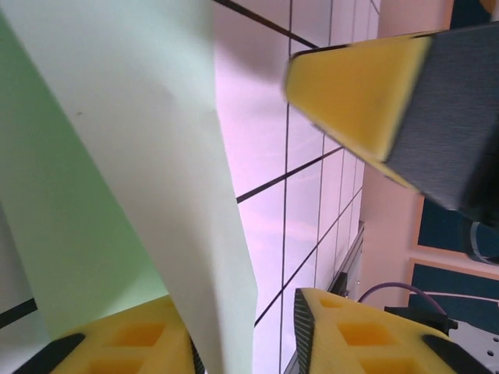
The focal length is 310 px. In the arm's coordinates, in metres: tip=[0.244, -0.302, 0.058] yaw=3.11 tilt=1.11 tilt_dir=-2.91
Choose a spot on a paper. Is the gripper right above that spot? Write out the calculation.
Paper: pixel (118, 156)
Going straight down, the gripper lands at: (135, 265)
Gap right in the picture ≈ -0.004 m
Gap up in the picture ≈ 0.042 m
Picture right, in the arm's axes = (cos(yaw), sin(yaw)) = (cos(3.11), sin(3.11)) = (-1.000, 0.032)
Picture up, in the arm's axes = (-sin(yaw), cos(yaw)) = (-0.032, -1.000)
Move = gap right × picture right + gap up × picture up = -0.004 × (-1.000, 0.032) + 0.042 × (-0.032, -1.000) = (0.003, -0.042) m
New position = tip + move = (0.244, -0.302) + (0.003, -0.042) = (0.247, -0.344) m
Length of the move = √(0.003² + (-0.042)²) = 0.042 m
Lined up (within 0.02 m)? 0.042 ≥ 0.02, so no
